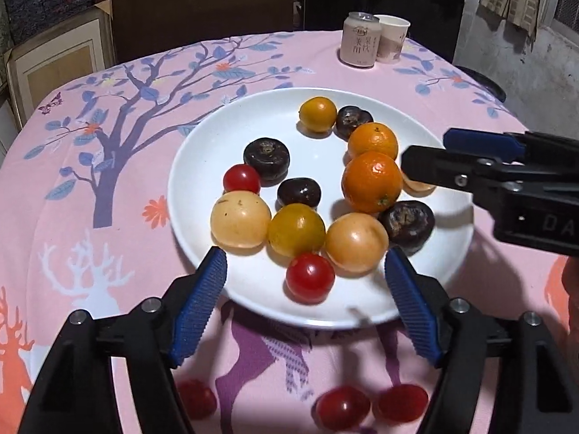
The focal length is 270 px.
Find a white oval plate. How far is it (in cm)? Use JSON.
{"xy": [362, 301], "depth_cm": 16.6}
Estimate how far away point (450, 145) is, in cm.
17.1
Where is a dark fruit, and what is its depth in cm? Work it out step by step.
Position in the image: (268, 155)
Edges: (252, 141), (284, 174)
Span in pixels = sqrt((284 - 252)^2 + (174 - 141)^2) = 46 px
True span ≈ 4.1 cm
Distance = focal length * true span / span in pixels = 270 * 4.1 / 46 = 24.1 cm
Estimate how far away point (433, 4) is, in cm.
114.9
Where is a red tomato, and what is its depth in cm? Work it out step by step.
Position in the image: (310, 273)
Edges: (286, 270), (332, 286)
Span in pixels = sqrt((332 - 286)^2 + (286 - 270)^2) = 49 px
True span ≈ 2.9 cm
Distance = focal length * true span / span in pixels = 270 * 2.9 / 49 = 16.0 cm
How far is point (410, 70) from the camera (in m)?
0.45
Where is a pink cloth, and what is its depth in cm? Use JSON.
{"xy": [76, 229], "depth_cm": 18.8}
